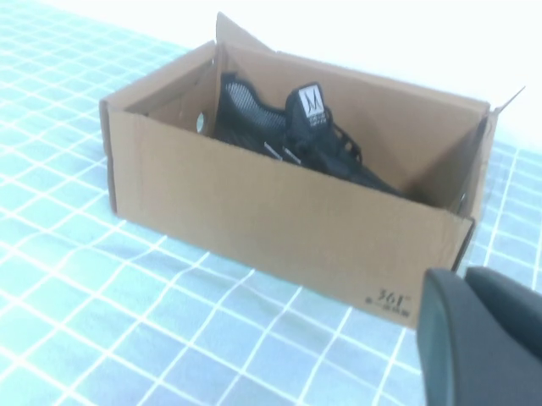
- The box at (255, 220) or the surface at (286, 380): which one is nearer the camera?
- the surface at (286, 380)
- Which is nearest the camera out of the surface at (439, 260) and the surface at (402, 91)?
- the surface at (439, 260)
- What's the camera's distance to the surface at (453, 84)? Use cm.
- around 72 centimetres
- Report the point-to-point distance between the surface at (132, 130) and the shoe at (296, 127). Use cm.
- around 16 centimetres
